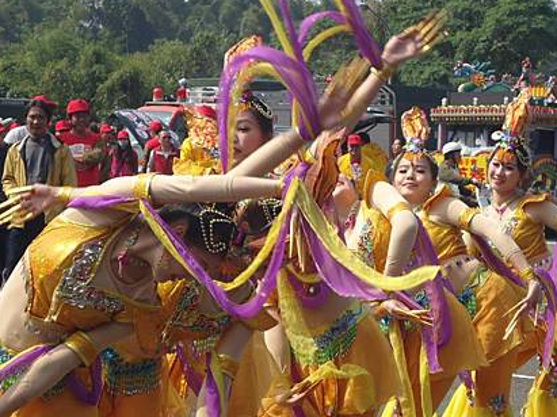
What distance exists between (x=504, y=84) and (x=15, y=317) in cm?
2704

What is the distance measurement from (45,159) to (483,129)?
1675 cm

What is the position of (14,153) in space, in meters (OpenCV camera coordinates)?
(-2.12, -0.44, 10.31)

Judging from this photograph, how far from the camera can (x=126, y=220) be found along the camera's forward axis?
3960 millimetres

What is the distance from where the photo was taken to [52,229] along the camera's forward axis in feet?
13.2

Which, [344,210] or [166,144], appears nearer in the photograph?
[344,210]

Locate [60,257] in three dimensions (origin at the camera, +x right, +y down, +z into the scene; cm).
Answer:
(-66, 15, 391)

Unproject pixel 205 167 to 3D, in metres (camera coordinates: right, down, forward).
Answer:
(-0.28, -0.16, 4.94)

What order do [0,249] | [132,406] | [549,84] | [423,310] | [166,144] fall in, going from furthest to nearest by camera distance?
[549,84], [166,144], [0,249], [423,310], [132,406]

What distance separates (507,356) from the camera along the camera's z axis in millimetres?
6408

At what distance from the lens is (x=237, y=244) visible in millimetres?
4608

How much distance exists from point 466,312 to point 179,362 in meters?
1.57

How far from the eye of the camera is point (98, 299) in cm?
395

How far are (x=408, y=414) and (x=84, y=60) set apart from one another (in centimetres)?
4350

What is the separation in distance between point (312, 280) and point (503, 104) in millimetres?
21548

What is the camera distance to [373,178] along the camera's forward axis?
577cm

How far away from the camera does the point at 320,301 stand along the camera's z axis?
16.1 feet

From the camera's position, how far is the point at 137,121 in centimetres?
2603

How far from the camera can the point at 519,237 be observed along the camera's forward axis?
681 cm

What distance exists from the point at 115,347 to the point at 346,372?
3.45 ft

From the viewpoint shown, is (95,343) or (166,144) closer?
(95,343)

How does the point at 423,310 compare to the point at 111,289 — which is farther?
the point at 423,310

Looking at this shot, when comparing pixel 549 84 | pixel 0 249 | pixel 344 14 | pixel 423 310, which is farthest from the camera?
pixel 549 84
